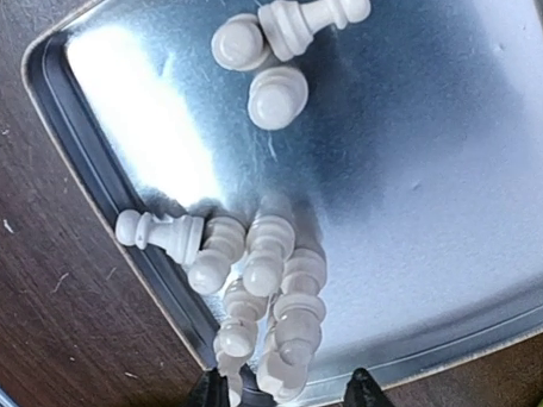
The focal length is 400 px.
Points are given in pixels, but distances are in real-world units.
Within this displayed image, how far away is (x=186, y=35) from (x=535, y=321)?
167mm

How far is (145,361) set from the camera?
17.1cm

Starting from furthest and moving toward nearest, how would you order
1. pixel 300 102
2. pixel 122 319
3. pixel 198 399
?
pixel 122 319, pixel 300 102, pixel 198 399

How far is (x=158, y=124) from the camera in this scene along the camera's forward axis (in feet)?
0.401

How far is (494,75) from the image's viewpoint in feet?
0.351

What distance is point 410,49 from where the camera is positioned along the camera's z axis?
0.107m

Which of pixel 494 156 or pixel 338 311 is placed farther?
pixel 338 311

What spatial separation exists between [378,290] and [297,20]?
0.321 ft

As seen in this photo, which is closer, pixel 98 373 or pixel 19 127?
pixel 19 127

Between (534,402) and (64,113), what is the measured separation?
0.849 ft

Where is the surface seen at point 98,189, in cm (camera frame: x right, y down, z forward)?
(-5.7, -0.4, 12.5)

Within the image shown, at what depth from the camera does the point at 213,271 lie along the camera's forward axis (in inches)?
4.45

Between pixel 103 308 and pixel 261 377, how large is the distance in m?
0.081

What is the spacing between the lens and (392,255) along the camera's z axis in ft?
0.447

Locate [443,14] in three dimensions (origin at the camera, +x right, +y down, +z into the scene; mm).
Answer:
(50, -54, 101)

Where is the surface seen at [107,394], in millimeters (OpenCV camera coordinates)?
(-86, 103, 187)

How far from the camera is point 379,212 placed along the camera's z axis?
0.425 feet

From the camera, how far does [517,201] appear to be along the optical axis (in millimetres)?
124

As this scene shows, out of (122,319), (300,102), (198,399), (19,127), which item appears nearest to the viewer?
(198,399)

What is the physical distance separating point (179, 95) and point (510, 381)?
0.197 metres

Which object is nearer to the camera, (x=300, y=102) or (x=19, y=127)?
(x=300, y=102)

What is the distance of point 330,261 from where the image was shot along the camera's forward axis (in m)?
0.139

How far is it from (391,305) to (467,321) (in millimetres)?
36
